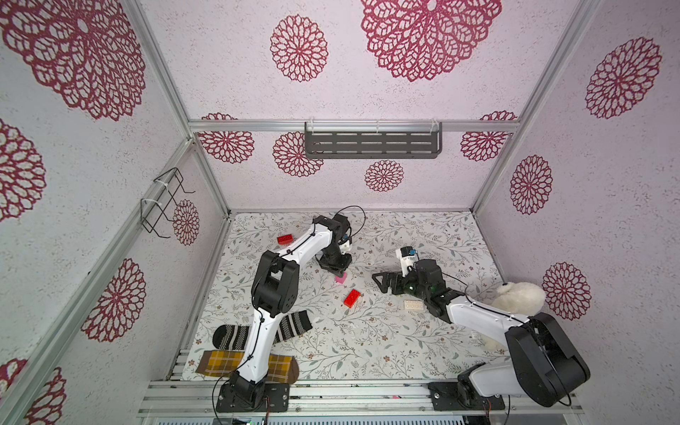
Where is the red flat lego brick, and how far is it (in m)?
(354, 295), 0.946 m
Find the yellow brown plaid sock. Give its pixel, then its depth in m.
(282, 369), 0.804 m
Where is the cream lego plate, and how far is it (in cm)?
(407, 304), 92.4 cm
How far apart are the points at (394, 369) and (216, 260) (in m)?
0.793
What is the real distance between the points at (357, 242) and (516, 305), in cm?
59.8
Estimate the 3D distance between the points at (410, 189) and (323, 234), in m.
0.651
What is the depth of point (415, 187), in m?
1.198
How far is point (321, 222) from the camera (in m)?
0.749
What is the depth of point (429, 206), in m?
1.280
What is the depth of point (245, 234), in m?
1.159
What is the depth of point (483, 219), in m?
1.244
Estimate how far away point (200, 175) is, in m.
1.073
